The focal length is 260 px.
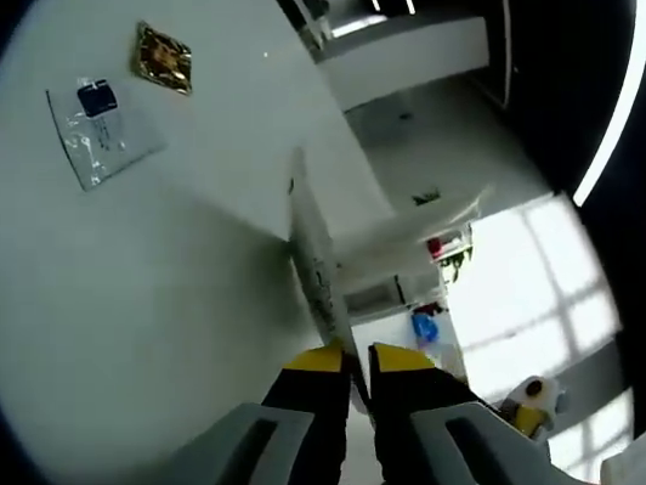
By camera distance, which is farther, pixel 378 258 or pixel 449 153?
pixel 449 153

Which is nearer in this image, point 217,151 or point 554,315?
point 217,151

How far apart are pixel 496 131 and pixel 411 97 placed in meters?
1.256

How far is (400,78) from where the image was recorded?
228.9cm

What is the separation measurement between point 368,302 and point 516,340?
7.685ft

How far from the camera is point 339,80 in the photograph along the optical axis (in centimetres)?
231.5

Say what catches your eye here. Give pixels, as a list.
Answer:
- clear plastic pouch [101, 130]
- flat packet [318, 264]
- white table [122, 300]
- gold foil sachet [162, 57]

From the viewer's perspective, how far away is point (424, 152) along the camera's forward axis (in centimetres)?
263.9

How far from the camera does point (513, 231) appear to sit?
198.6 cm

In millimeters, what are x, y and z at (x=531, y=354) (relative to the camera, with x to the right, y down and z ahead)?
(1796, 1025, 1552)

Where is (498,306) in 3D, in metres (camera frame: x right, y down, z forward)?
(1.544, 0.595, 1.854)

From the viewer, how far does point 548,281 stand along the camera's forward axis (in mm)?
1682

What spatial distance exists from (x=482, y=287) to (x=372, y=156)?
1.922 meters

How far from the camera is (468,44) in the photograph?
180.6cm

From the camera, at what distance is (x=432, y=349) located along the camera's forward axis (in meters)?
0.767

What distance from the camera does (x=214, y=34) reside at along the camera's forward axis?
7.92 inches

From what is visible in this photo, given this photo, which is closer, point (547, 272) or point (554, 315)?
point (554, 315)

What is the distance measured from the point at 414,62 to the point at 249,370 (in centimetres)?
294.9
